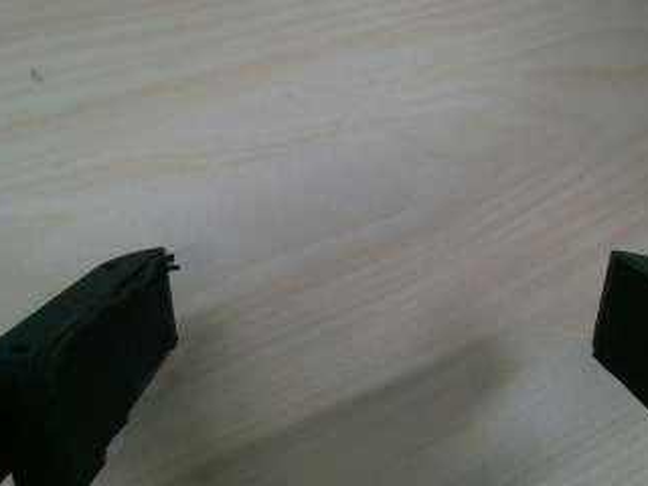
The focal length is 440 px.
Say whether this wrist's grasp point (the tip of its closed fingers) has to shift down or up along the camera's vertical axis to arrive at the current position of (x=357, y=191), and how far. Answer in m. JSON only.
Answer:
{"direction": "up", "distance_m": 0.023}

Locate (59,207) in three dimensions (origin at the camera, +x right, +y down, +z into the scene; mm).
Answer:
(-71, -10, 122)

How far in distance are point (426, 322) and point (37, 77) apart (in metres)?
0.13

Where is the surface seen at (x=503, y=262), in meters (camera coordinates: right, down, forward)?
(0.053, 0.006, 0.128)

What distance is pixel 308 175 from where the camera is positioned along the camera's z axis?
5.16 inches

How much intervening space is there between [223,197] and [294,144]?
0.03 m

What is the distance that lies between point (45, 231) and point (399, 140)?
0.10 meters

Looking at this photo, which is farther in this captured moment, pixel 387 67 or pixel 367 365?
pixel 387 67

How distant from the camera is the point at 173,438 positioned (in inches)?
4.18

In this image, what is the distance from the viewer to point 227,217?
0.12 metres

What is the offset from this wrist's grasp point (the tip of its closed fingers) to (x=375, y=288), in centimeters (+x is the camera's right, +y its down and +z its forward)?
(0.0, 0.5, 0.9)

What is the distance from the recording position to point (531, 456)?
11.1cm

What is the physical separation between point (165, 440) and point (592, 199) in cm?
14.2

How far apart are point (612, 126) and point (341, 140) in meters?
0.10

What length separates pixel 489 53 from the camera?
0.499ft

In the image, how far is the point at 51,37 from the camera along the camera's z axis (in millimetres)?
138

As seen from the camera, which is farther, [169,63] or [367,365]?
[169,63]

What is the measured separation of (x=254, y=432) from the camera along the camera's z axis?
10.8 cm

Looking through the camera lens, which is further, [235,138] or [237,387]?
[235,138]

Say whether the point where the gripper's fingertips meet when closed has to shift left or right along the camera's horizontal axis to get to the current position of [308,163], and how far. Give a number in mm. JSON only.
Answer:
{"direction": "left", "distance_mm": 19}

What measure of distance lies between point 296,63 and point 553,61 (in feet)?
0.30

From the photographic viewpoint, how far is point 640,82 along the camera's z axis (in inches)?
6.08

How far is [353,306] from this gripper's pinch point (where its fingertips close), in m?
0.01

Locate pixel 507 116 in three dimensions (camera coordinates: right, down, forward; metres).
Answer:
(0.061, -0.042, 0.144)

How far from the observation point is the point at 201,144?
130 millimetres
